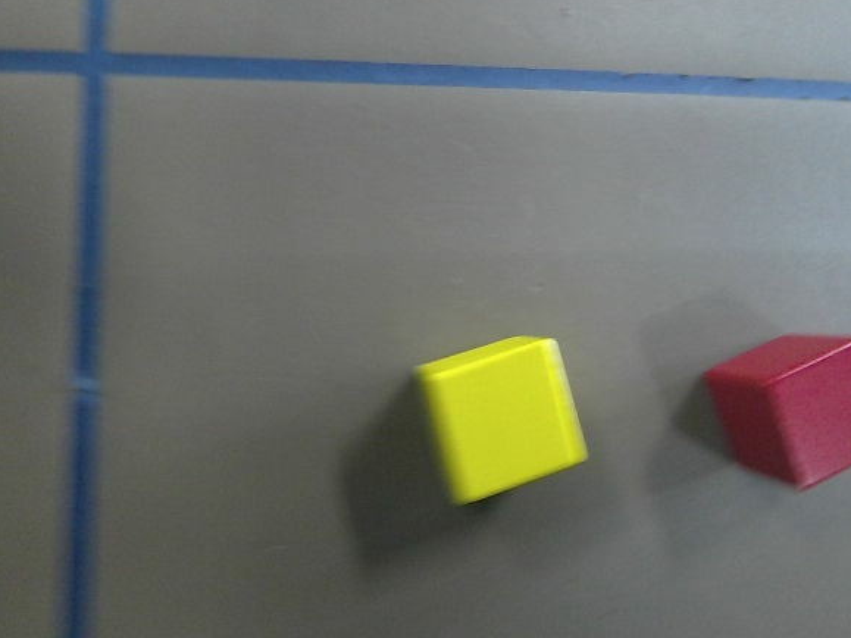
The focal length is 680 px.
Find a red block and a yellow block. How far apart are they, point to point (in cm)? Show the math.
Red block: at (803, 409), depth ≈ 28.0 cm
Yellow block: at (498, 399), depth ≈ 25.7 cm
Offset across the image ≈ 12.6 cm
Depth offset = 28.0 − 25.7 = 2.3 cm
Distance = √(offset across the image² + depth offset²) = √(12.6² + 2.3²) = 12.8 cm
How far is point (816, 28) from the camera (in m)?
0.346
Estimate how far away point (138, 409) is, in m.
0.280
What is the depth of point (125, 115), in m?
0.285
